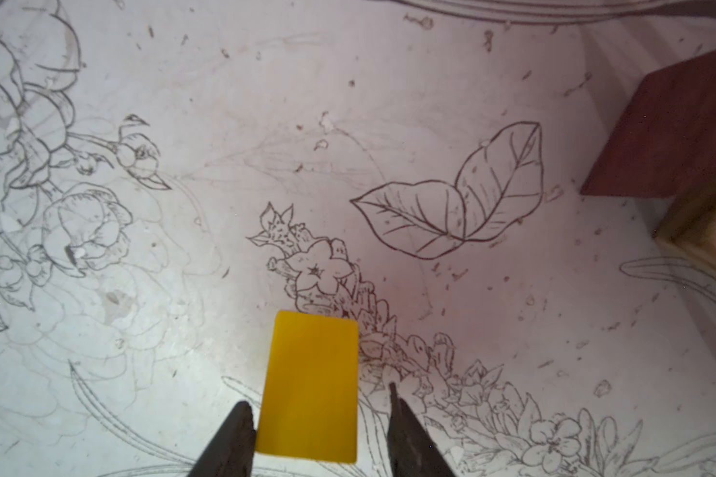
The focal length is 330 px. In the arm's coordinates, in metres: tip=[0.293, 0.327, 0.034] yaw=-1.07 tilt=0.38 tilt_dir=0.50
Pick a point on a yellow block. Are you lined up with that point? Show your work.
Yellow block: pixel (307, 426)
Where the gripper would land: (322, 421)
Gap right in the picture: about -0.004 m
Gap up in the picture: about 0.000 m
Picture right, in the arm's axes = (cos(yaw), sin(yaw)) = (cos(-1.07), sin(-1.07)) = (0.480, -0.877)
Picture up, in the arm's axes = (-sin(yaw), cos(yaw)) = (0.877, 0.480)
Move = gap right * picture right + gap up * picture up = -0.004 * (0.480, -0.877) + 0.000 * (0.877, 0.480) = (-0.002, 0.004) m
New position = tip + move = (0.293, 0.327) + (-0.002, 0.004) = (0.291, 0.331) m
Distance to move = sqrt((-0.002)^2 + 0.004^2) = 0.004 m
Lined up (within 0.02 m)? 0.004 < 0.02, so yes
